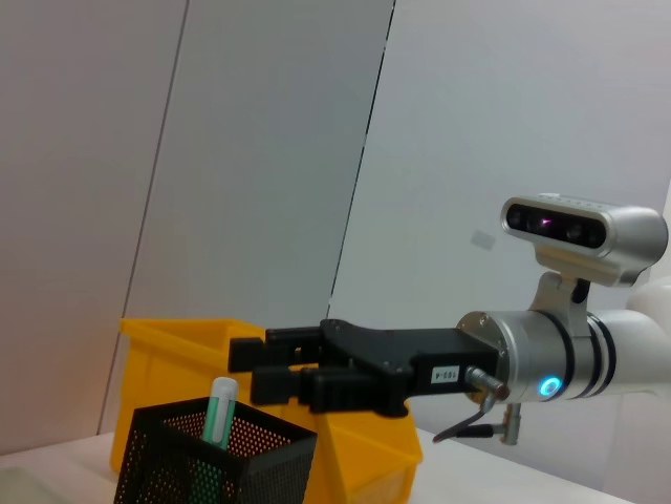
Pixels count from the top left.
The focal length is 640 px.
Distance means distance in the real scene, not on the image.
From the spot at x=525, y=449 to the spot at x=207, y=332 it is four hundred eighty-two millimetres.
In terms of distance to the camera, between the spot at x=70, y=251 and the spot at x=144, y=457 the larger belongs to the spot at x=70, y=251.
The distance between the lens and the spot at x=654, y=58 is eight hundred seventeen millimetres.
The spot at x=64, y=155 lies at roughly four hundred ninety-three millimetres from the camera.
The depth gap between the spot at x=207, y=332 and the farther spot at x=525, y=449 is two hundred fifty-seven millimetres.
The spot at x=347, y=246 is at a depth of nine hundred fifty-eight millimetres.
